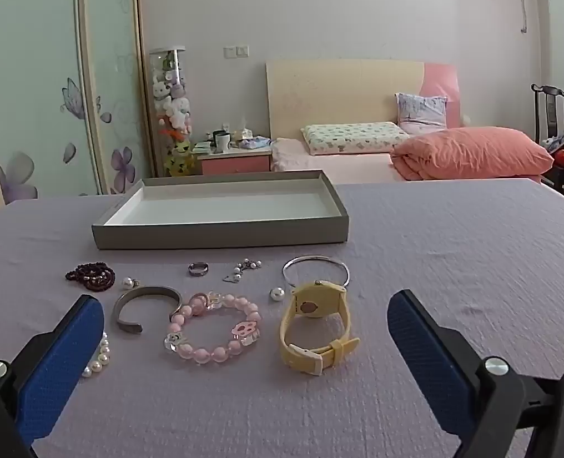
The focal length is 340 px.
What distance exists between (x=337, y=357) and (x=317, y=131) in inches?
79.54

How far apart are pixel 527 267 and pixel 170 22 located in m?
2.504

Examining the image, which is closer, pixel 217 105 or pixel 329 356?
pixel 329 356

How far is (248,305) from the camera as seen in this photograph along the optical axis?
30.0cm

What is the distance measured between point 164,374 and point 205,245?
199mm

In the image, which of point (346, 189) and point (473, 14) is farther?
point (473, 14)

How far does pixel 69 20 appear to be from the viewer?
1.141 meters

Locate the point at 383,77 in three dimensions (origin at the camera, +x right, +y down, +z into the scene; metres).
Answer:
(0.754, -1.067, 2.224)

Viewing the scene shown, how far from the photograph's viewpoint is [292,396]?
0.719 ft

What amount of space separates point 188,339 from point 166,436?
0.315 feet

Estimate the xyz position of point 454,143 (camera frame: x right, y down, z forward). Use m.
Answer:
(0.743, -0.343, 1.297)

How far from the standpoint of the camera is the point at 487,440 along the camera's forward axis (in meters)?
0.047

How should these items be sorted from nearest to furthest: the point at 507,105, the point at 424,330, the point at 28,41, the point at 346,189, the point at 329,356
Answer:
1. the point at 424,330
2. the point at 329,356
3. the point at 346,189
4. the point at 28,41
5. the point at 507,105

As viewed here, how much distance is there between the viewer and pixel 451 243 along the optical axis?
1.316 ft

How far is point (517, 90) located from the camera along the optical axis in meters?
2.353

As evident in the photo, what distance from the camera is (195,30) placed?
2.064m

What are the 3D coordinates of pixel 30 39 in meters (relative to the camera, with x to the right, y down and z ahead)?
(-0.952, -0.713, 0.893)

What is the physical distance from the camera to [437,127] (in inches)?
86.23

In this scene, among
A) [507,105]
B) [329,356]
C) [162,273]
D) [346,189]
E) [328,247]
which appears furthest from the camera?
[507,105]

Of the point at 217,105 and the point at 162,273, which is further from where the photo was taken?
the point at 217,105

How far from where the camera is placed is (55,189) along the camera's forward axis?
1188 mm

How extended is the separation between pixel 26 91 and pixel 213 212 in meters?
1.049

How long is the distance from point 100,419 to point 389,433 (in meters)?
0.192
